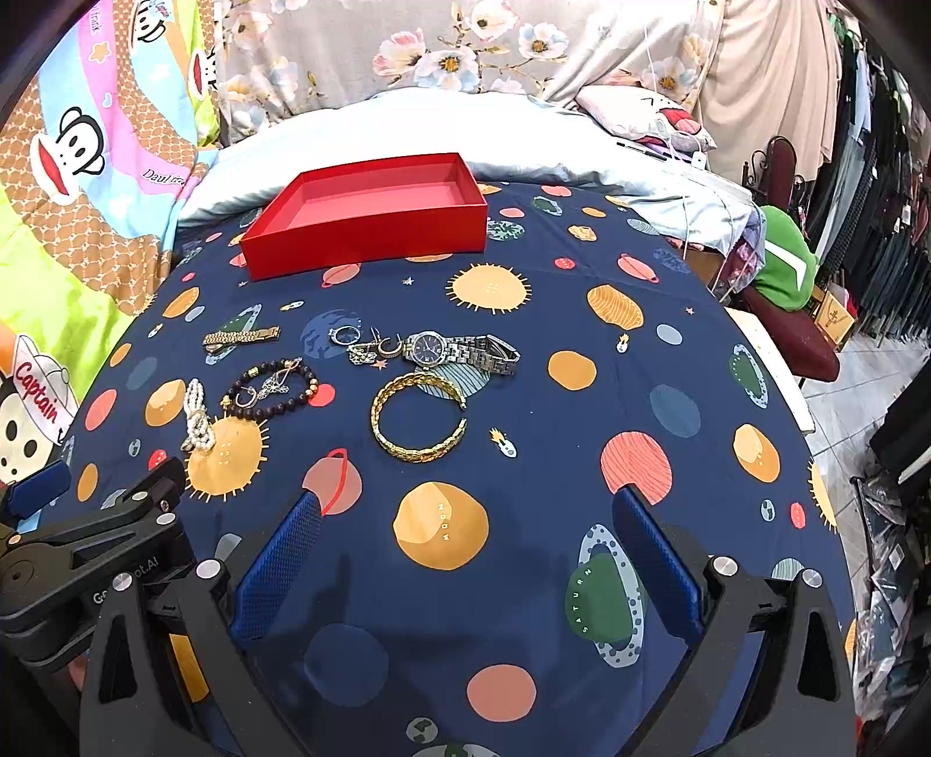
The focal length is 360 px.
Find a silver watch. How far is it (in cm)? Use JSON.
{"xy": [489, 353], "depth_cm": 24.5}
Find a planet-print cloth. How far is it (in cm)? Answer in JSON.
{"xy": [466, 605], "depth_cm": 14.6}
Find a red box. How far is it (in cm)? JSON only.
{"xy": [415, 211], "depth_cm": 28.9}
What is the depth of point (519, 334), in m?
0.259
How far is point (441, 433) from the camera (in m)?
0.207
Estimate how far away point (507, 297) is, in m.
0.287
